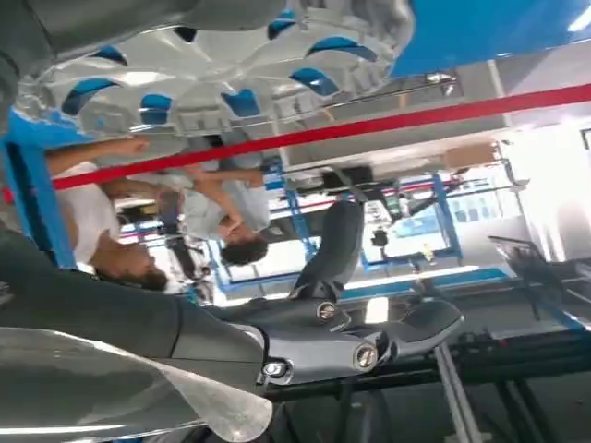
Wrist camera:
<question>Which is further off, the spot at 293,98 or the spot at 367,19?</question>
<answer>The spot at 293,98 is more distant.</answer>
<question>Distance of the spot at 179,122 from the lens?</question>
<answer>About 43.8 centimeters from the camera.</answer>
<question>If I'm looking through this camera, how far away is the spot at 146,116?</question>
<answer>Roughly 42.6 centimeters.</answer>
<question>How far do you reckon the spot at 293,98 is from the spot at 179,122?</question>
<answer>Looks like 12.8 centimeters.</answer>
<question>Calculate the distance from the spot at 367,19 to the spot at 146,116.</question>
<answer>About 26.7 centimeters.</answer>
